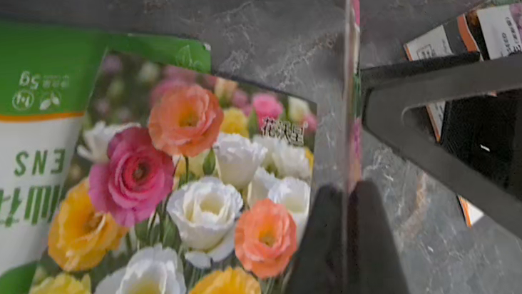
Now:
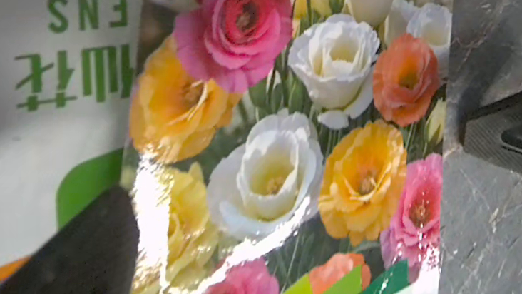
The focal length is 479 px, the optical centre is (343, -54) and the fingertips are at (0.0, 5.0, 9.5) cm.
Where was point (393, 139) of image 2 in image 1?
[251, 288]
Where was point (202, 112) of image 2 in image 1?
[98, 236]
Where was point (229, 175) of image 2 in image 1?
[110, 290]
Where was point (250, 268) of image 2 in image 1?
out of view
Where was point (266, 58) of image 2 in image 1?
[151, 203]
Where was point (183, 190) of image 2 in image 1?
out of view
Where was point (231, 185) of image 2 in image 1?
out of view
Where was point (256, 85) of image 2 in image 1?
[141, 222]
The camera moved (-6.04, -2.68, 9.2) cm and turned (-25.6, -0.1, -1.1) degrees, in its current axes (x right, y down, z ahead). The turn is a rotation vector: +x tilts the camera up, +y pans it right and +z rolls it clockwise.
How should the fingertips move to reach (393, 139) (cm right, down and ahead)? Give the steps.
In image 1: (251, 288)
Lens distortion: small
Without the rotation = (251, 288) rotated by (25.6, 0.1, 1.1) degrees = (264, 28)
Disparity in x = 264 - 393 = -129 px
Pixels from centre = 264 - 343 = -79 px
Depth = (focal length * move right - pixels from centre * move ahead) / disparity = (479 * (-6.04) - (-79) * 9.2) / (-129) = (-2893.16 - (-726.8)) / (-129) = -2166.36 / (-129) = 16.8 cm
Right of the camera: about 1.7 cm
Down from the camera: about 6.3 cm
From the fingertips = (right, down, depth) - fingertips = (1.7, 6.3, 16.8) - (0.0, 5.0, 9.5) = (1.7, 1.3, 7.3) cm
Between the fingers? no
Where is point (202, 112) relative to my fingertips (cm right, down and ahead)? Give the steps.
In image 1: (98, 236)
Lens distortion: small, but non-square pixels can throw off triangulation
Depth by eye: about 12.5 cm
Right of the camera: about -3.7 cm
Down from the camera: about 4.1 cm
From the fingertips = (right, down, depth) - fingertips = (-3.7, 4.1, 12.5) - (0.0, 5.0, 9.5) = (-3.7, -0.9, 3.0) cm
Between the fingers? no
